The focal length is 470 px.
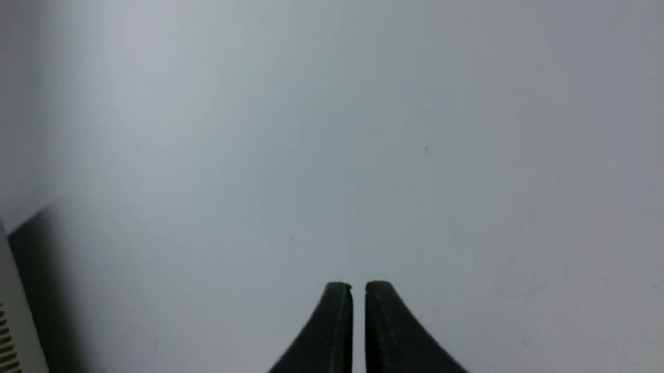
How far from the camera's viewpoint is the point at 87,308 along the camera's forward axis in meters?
1.071

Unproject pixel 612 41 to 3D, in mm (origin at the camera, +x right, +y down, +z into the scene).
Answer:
(286, -163, 499)

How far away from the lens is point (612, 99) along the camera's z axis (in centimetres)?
50.6

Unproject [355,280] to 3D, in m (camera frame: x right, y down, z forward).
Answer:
(0.020, 0.127, 0.698)

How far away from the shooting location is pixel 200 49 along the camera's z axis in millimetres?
800

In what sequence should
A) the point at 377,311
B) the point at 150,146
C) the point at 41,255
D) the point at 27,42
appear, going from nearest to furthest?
the point at 377,311
the point at 150,146
the point at 27,42
the point at 41,255

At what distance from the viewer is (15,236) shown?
3.953ft

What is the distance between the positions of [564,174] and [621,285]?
0.449 feet

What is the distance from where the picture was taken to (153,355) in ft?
3.151

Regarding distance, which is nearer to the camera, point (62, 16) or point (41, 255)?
point (62, 16)

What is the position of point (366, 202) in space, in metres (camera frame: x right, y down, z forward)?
(0.035, 0.011, 0.674)

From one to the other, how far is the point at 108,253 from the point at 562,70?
0.919 m

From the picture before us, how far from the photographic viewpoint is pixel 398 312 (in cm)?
10.0

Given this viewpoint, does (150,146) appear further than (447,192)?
Yes

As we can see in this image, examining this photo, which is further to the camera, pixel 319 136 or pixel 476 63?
pixel 319 136

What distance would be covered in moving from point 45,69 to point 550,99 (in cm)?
103.7

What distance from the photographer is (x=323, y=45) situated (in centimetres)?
68.1

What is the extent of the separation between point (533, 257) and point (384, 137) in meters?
0.245

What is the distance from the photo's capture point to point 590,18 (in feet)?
1.661

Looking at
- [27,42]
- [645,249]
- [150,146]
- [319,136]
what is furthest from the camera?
[27,42]

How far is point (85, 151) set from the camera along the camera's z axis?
100.2 cm

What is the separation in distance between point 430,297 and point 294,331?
0.248m

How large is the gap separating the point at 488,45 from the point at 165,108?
58.0 centimetres
